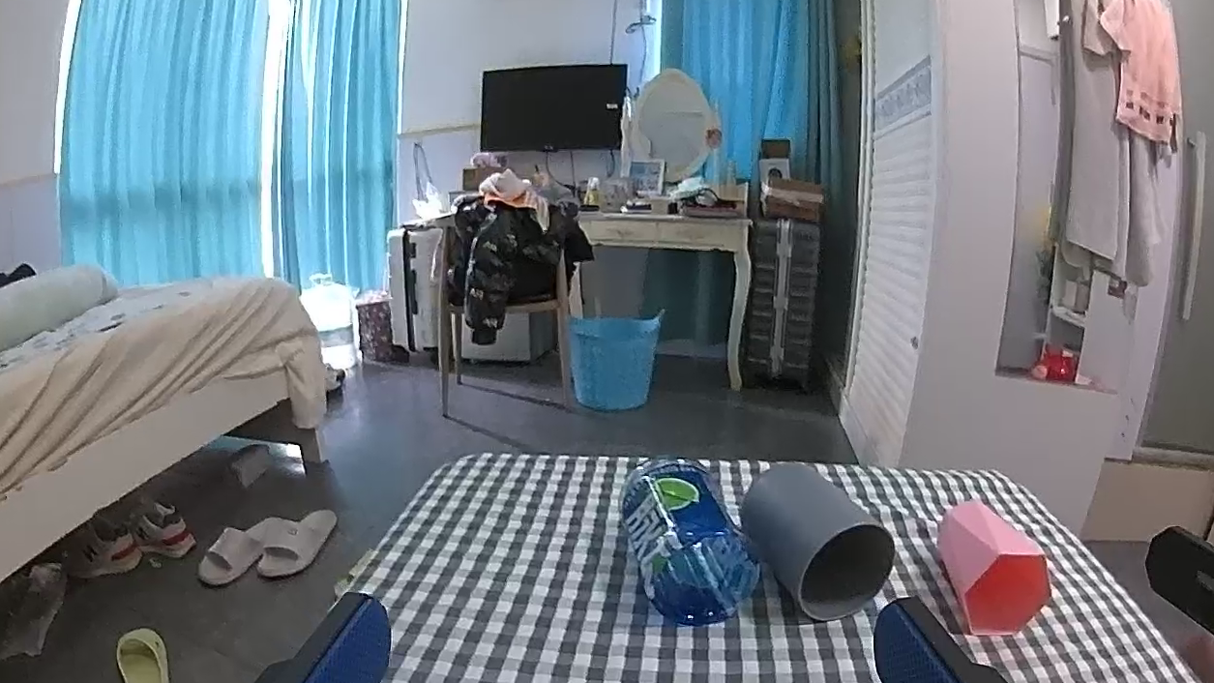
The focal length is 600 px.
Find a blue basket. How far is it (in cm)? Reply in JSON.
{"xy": [611, 351], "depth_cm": 208.2}
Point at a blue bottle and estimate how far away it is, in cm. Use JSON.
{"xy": [697, 565], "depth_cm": 32.2}
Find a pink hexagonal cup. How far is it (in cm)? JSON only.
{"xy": [998, 570], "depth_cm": 30.4}
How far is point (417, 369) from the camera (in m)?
2.588
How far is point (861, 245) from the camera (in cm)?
187.2
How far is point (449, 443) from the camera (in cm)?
186.3
